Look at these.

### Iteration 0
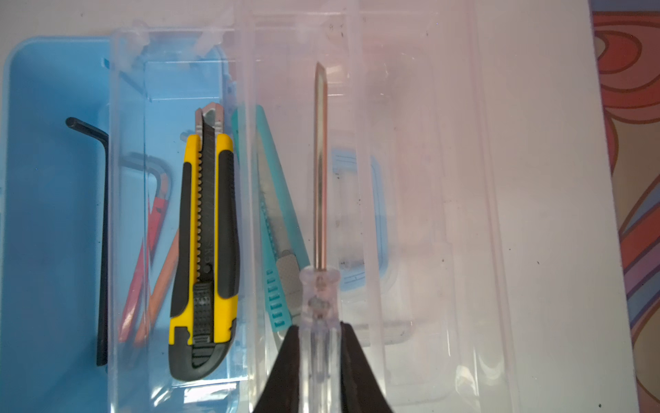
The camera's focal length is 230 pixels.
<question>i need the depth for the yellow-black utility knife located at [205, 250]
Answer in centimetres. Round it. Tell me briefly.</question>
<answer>Roughly 15 centimeters from the viewpoint.</answer>

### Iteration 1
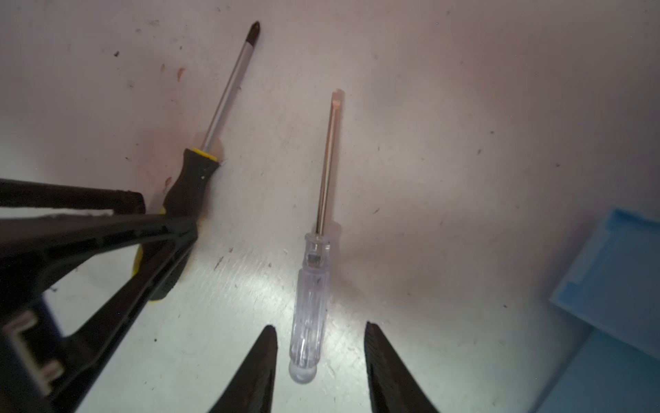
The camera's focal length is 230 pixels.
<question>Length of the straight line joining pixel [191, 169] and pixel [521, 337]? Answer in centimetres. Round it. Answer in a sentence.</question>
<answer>The distance is about 19 centimeters.</answer>
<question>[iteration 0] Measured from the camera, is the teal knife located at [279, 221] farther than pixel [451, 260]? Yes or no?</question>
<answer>no</answer>

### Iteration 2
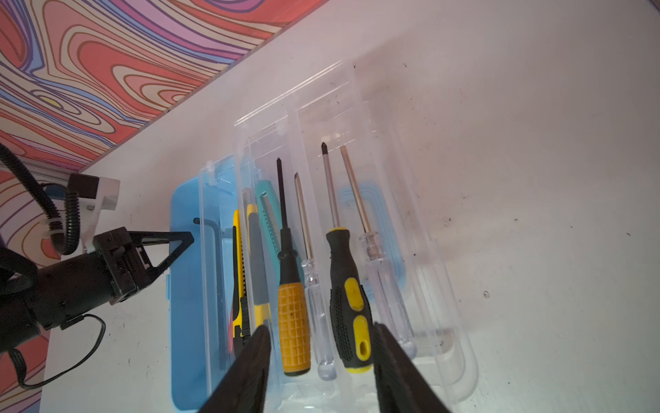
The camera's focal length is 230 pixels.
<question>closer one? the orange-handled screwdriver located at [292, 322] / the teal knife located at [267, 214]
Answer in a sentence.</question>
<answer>That would be the orange-handled screwdriver.</answer>
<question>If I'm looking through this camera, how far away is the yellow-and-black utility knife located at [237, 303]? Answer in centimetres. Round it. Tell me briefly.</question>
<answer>Roughly 24 centimeters.</answer>
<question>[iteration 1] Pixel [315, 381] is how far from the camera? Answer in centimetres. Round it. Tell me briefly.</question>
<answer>Around 13 centimeters.</answer>
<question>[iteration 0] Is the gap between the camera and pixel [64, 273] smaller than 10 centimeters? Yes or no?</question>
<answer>no</answer>
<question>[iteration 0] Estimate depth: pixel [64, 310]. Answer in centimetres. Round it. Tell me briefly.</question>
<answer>Approximately 19 centimeters.</answer>
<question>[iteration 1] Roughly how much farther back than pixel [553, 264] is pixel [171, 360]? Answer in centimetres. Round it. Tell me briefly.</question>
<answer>Looks like 3 centimeters.</answer>
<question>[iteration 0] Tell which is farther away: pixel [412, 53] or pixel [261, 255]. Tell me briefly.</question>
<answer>Farther: pixel [412, 53]</answer>
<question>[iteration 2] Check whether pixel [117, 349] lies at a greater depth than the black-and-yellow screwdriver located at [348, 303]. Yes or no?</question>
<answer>yes</answer>
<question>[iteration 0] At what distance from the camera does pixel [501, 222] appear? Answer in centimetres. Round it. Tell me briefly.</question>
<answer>About 25 centimeters from the camera.</answer>
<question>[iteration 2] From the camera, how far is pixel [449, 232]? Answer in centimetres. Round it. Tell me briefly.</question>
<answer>Depth: 25 centimeters.</answer>
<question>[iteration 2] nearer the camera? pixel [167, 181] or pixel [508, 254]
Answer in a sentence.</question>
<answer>Pixel [508, 254] is in front.</answer>
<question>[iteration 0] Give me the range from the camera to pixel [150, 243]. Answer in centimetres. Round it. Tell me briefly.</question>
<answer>Somewhere near 23 centimeters.</answer>
